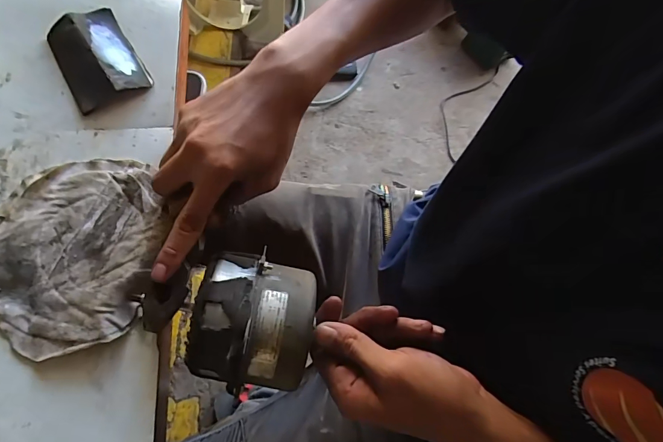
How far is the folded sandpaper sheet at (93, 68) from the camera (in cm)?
39.4
